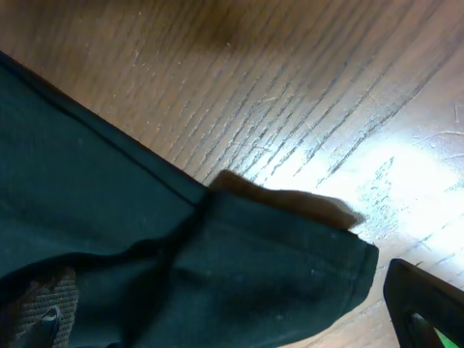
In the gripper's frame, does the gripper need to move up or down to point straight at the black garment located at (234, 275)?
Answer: down
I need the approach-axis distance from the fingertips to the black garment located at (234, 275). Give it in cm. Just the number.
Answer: 5.5
